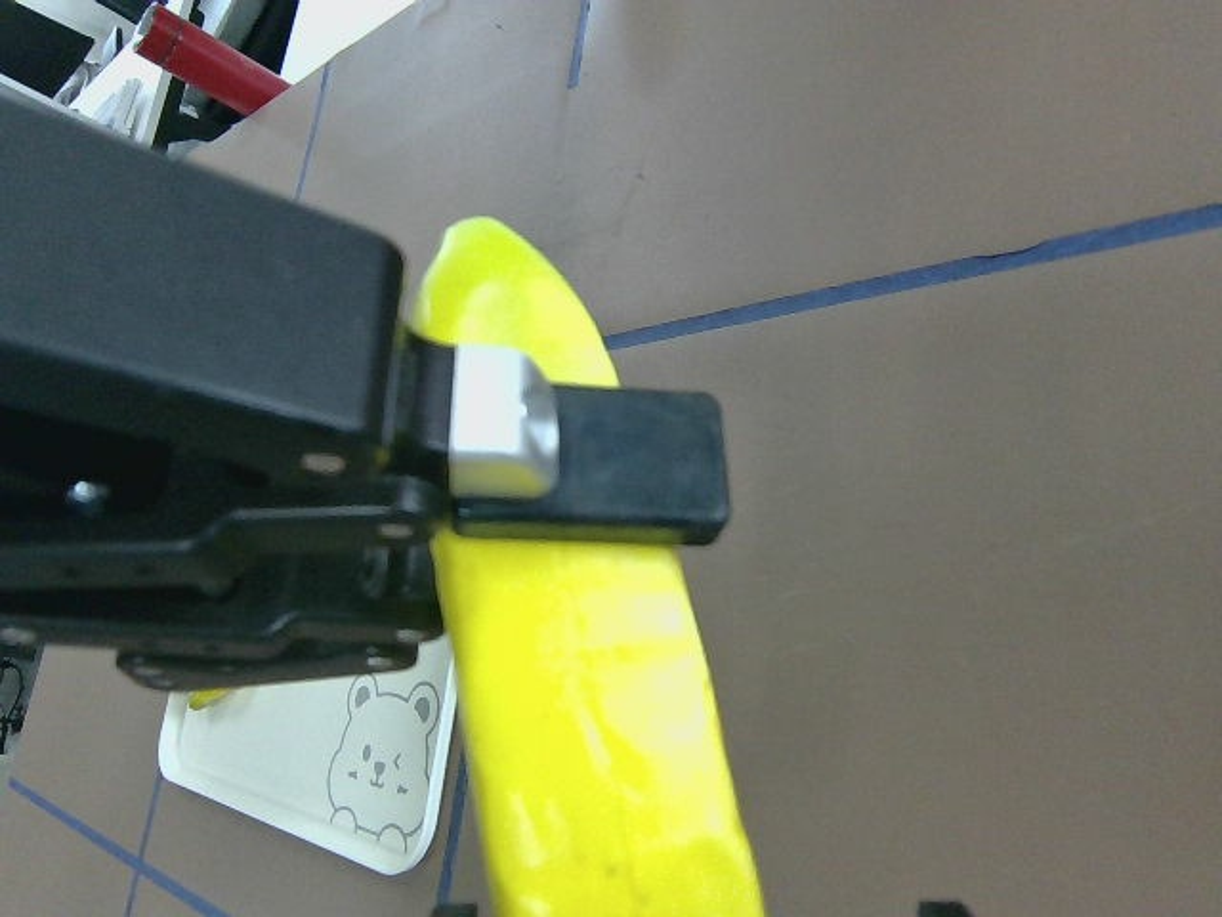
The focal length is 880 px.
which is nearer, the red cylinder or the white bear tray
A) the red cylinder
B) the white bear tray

B) the white bear tray

